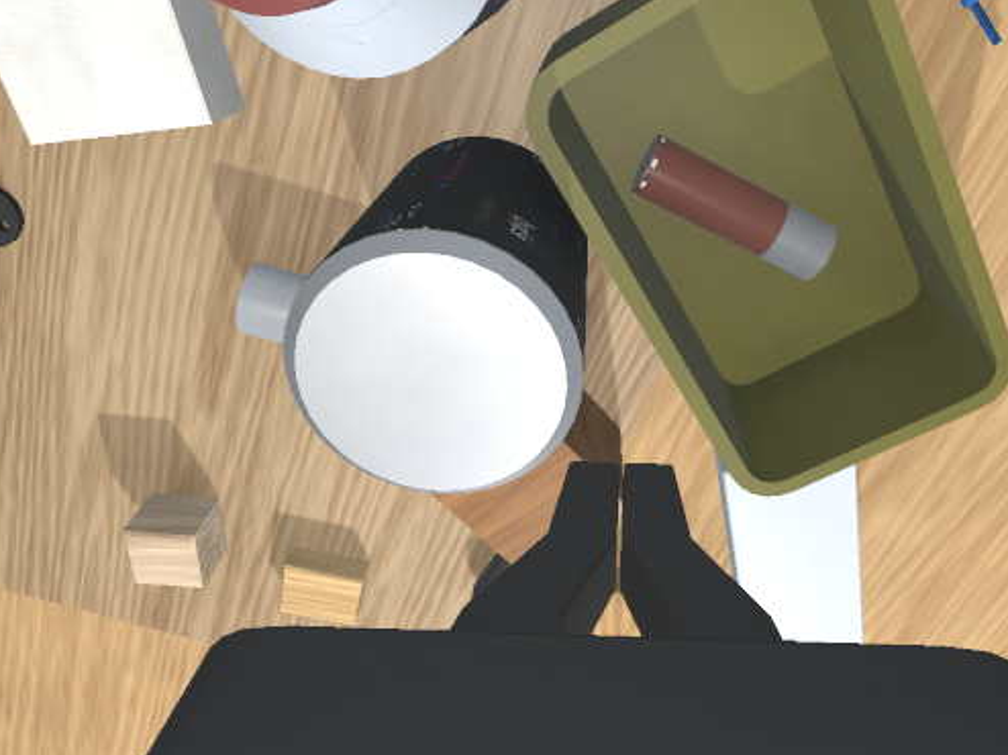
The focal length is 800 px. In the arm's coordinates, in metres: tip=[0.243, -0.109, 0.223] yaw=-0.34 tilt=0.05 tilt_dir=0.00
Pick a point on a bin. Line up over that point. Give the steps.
Bin: pixel (811, 137)
Spot straight below the gripper: (608, 208)
Offset right in the image ≈ 0.069 m
Offset up in the image ≈ 0.027 m
Image right, in the arm's axes = (cos(yaw), sin(yaw)) = (cos(-0.34), sin(-0.34)) = (0.943, -0.333)
Image up, in the arm's axes = (-sin(yaw), cos(yaw)) = (0.333, 0.943)
Move = offset right × image right + offset up × image up = 0.069 × (0.943, -0.333) + 0.027 × (0.333, 0.943) = (0.074, 0.002) m
Goal = tip + move = (0.243, -0.109) + (0.074, 0.002) = (0.317, -0.107) m
Distance to move = √(0.074² + 0.002²) = 0.074 m
Lined up to begin with (within 0.02 m)? 0.074 ≥ 0.02, so no
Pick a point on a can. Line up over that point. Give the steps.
Can: pixel (447, 323)
Spot straight below the gripper: (608, 208)
Offset right in the image ≈ -0.040 m
Offset up in the image ≈ 0.004 m
Image right, in the arm's axes = (cos(yaw), sin(yaw)) = (cos(-0.34), sin(-0.34)) = (0.943, -0.333)
Image up, in the arm's axes = (-sin(yaw), cos(yaw)) = (0.333, 0.943)
Move = offset right × image right + offset up × image up = -0.040 × (0.943, -0.333) + 0.004 × (0.333, 0.943) = (-0.036, 0.017) m
Goal = tip + move = (0.243, -0.109) + (-0.036, 0.017) = (0.207, -0.092) m
Distance to move = √((-0.036)² + 0.017²) = 0.040 m
Lined up to begin with (within 0.02 m)? 0.040 ≥ 0.02, so no
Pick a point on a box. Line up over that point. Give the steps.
Box: pixel (94, 27)
Spot straight below the gripper: (608, 208)
Offset right in the image ≈ -0.148 m
Offset up in the image ≈ 0.059 m
Image right, in the arm's axes = (cos(yaw), sin(yaw)) = (cos(-0.34), sin(-0.34)) = (0.943, -0.333)
Image up, in the arm's axes = (-sin(yaw), cos(yaw)) = (0.333, 0.943)
Move = offset right × image right + offset up × image up = -0.148 × (0.943, -0.333) + 0.059 × (0.333, 0.943) = (-0.120, 0.105) m
Goal = tip + move = (0.243, -0.109) + (-0.120, 0.105) = (0.123, -0.004) m
Distance to move = √((-0.120)² + 0.105²) = 0.159 m
Lined up to begin with (within 0.02 m)? 0.159 ≥ 0.02, so no
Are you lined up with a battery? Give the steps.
Battery: pixel (733, 209)
Spot straight below the gripper: (608, 208)
Offset right in the image ≈ 0.041 m
Offset up in the image ≈ 0.007 m
Image right, in the arm's axes = (cos(yaw), sin(yaw)) = (cos(-0.34), sin(-0.34)) = (0.943, -0.333)
Image up, in the arm's axes = (-sin(yaw), cos(yaw)) = (0.333, 0.943)
Move = offset right × image right + offset up × image up = 0.041 × (0.943, -0.333) + 0.007 × (0.333, 0.943) = (0.041, -0.007) m
Goal = tip + move = (0.243, -0.109) + (0.041, -0.007) = (0.284, -0.116) m
Distance to move = √(0.041² + (-0.007)²) = 0.042 m
Lined up (within 0.02 m)? 0.042 ≥ 0.02, so no
